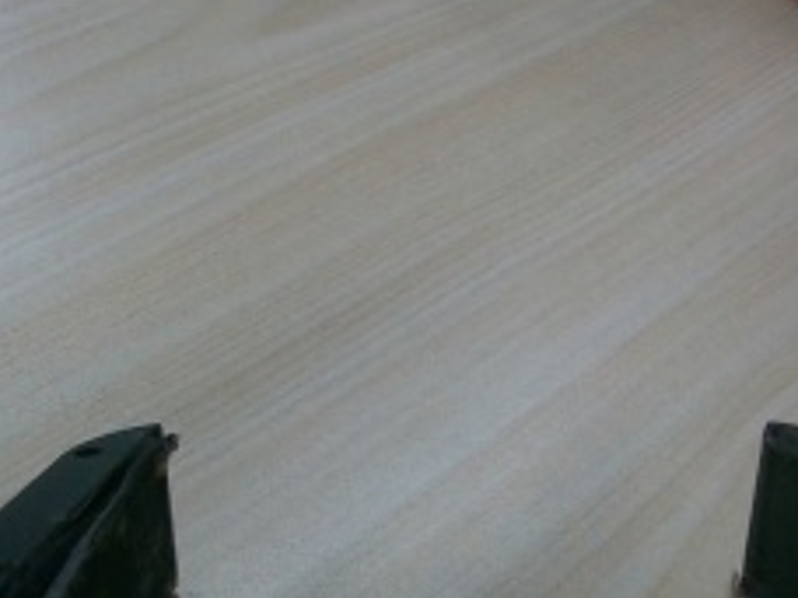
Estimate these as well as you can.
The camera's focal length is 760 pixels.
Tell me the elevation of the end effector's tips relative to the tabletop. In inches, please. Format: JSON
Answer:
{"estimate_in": 1.1}
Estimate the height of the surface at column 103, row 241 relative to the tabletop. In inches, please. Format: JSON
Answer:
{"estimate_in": 0.0}
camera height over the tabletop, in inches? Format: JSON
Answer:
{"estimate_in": 5.1}
